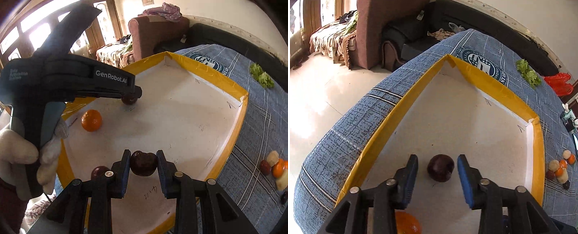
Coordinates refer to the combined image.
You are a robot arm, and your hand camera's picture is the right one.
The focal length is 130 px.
What's the length of the vector from the spot at pixel (444, 93) to the round orange fruit at (407, 228)? Roughly is fine. About 7 inches.
What is the distance between the dark red round fruit at (441, 168) and the yellow-edged tray at (491, 86), measured point to point? Roughly is fine. About 7 inches apart.
Can you tell if the yellow-edged tray at (491, 86) is more than 5 inches away from the camera? yes
Which of these is closer to the viewer: the round orange fruit at (407, 228) or the dark red round fruit at (441, 168)? The round orange fruit is closer.
